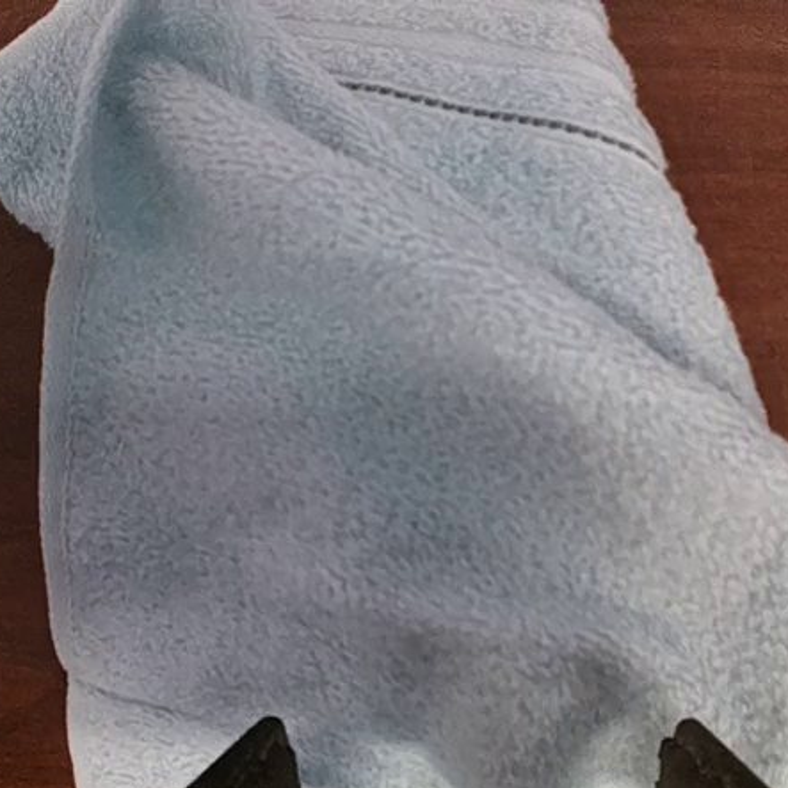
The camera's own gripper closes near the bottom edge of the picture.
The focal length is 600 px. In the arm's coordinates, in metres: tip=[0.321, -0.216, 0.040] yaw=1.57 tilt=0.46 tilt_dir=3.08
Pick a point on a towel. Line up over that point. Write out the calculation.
Towel: pixel (418, 479)
Going straight down, the gripper lands at: (476, 714)
Offset right in the image ≈ -0.011 m
Offset up in the image ≈ 0.047 m
Image right, in the arm's axes = (cos(yaw), sin(yaw)) = (cos(1.57), sin(1.57)) = (0.001, 1.000)
Image up, in the arm's axes = (-sin(yaw), cos(yaw)) = (-1.000, 0.001)
Move = offset right · image right + offset up · image up = -0.011 · (0.001, 1.000) + 0.047 · (-1.000, 0.001) = (-0.047, -0.011) m
Goal = tip + move = (0.321, -0.216) + (-0.047, -0.011) = (0.274, -0.227) m
Length of the move = √((-0.047)² + (-0.011)²) = 0.048 m
Lined up to begin with (within 0.02 m)? 0.048 ≥ 0.02, so no
